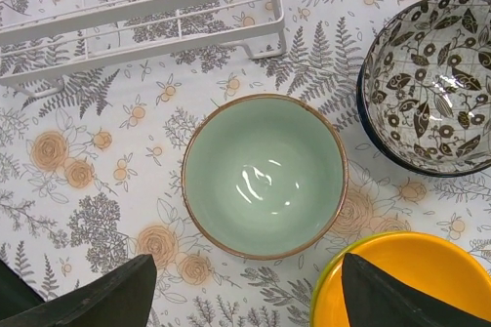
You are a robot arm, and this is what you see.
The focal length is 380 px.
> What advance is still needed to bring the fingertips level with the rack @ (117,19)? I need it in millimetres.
190 mm from the fingertips.
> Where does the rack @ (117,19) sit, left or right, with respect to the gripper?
Hmm, left.
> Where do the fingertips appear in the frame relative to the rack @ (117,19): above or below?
The fingertips appear below the rack @ (117,19) in the frame.
